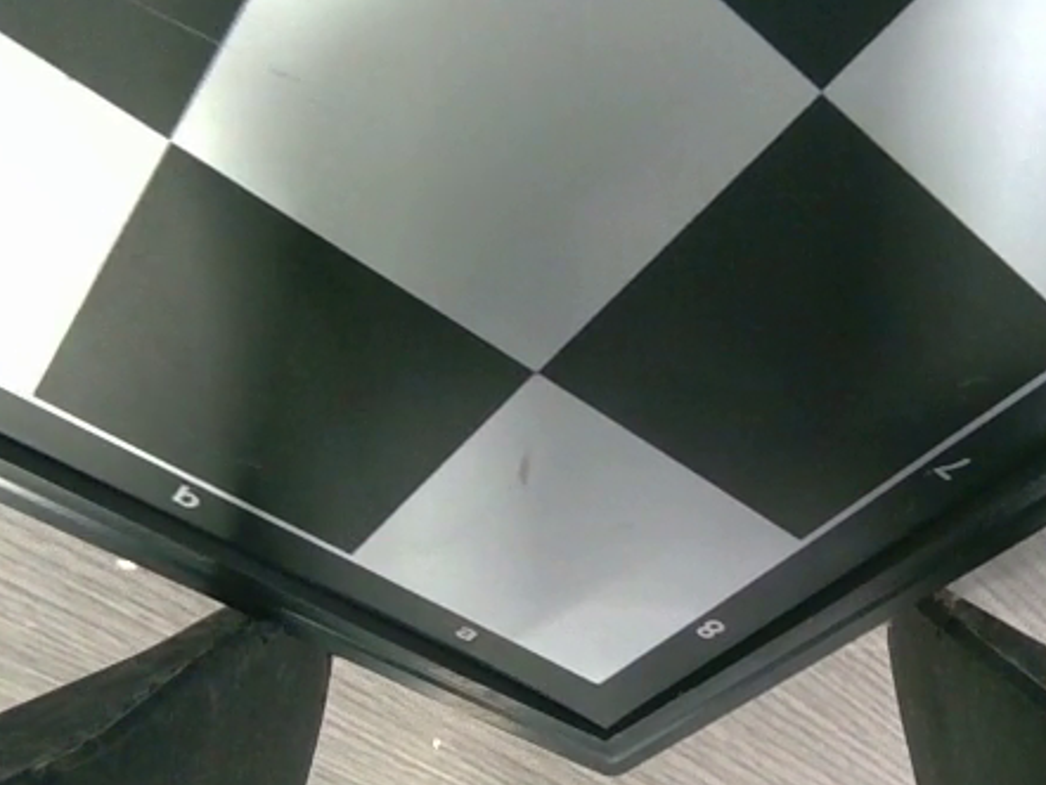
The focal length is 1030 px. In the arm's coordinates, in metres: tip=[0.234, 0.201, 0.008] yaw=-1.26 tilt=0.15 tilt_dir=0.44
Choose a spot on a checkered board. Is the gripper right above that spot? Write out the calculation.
Checkered board: at (519, 239)
Going straight down, the gripper lands at: (607, 602)
Gap right in the picture ≈ -0.008 m
Gap up in the picture ≈ 0.060 m
Picture right, in the arm's axes = (cos(yaw), sin(yaw)) = (cos(-1.26), sin(-1.26)) = (0.306, -0.952)
Picture up, in the arm's axes = (-sin(yaw), cos(yaw)) = (0.952, 0.306)
Move = gap right × picture right + gap up × picture up = -0.008 × (0.306, -0.952) + 0.060 × (0.952, 0.306) = (0.055, 0.026) m
Target = tip + move = (0.234, 0.201) + (0.055, 0.026) = (0.289, 0.227) m
Length of the move = √(0.055² + 0.026²) = 0.061 m
Lined up (within 0.02 m)? 0.061 ≥ 0.02, so no
